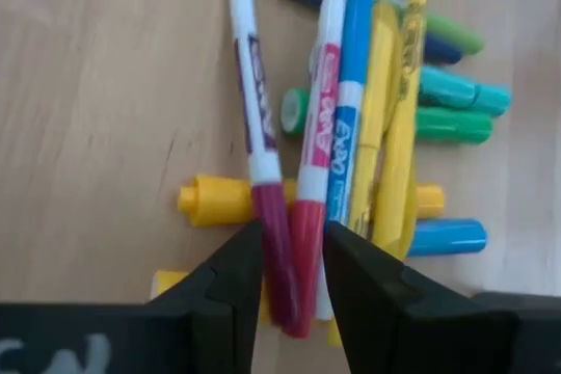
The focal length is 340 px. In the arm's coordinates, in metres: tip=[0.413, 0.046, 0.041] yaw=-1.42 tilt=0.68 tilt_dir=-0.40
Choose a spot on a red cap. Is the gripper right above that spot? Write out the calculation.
Red cap: pixel (306, 244)
Going straight down, the gripper lands at: (285, 245)
Offset right in the image ≈ 0.008 m
Offset up in the image ≈ 0.001 m
Image right, in the arm's axes = (cos(yaw), sin(yaw)) = (cos(-1.42), sin(-1.42)) = (0.150, -0.989)
Image up, in the arm's axes = (-sin(yaw), cos(yaw)) = (0.989, 0.150)
Move = offset right × image right + offset up × image up = 0.008 × (0.150, -0.989) + 0.001 × (0.989, 0.150) = (0.002, -0.008) m
New position = tip + move = (0.413, 0.046) + (0.002, -0.008) = (0.415, 0.038) m
Distance to move = √(0.002² + (-0.008)²) = 0.008 m
Lined up (within 0.02 m)? 0.008 < 0.02, so yes
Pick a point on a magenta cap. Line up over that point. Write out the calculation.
Magenta cap: pixel (271, 249)
Going straight down, the gripper lands at: (285, 245)
Offset right in the image ≈ -0.004 m
Offset up in the image ≈ -0.001 m
Image right, in the arm's axes = (cos(yaw), sin(yaw)) = (cos(-1.42), sin(-1.42)) = (0.150, -0.989)
Image up, in the arm's axes = (-sin(yaw), cos(yaw)) = (0.989, 0.150)
Move = offset right × image right + offset up × image up = -0.004 × (0.150, -0.989) + (-0.001) × (0.989, 0.150) = (-0.002, 0.004) m
New position = tip + move = (0.413, 0.046) + (-0.002, 0.004) = (0.411, 0.050) m
Distance to move = √((-0.002)² + 0.004²) = 0.004 m
Lined up before moving (within 0.02 m)? 0.004 < 0.02, so yes
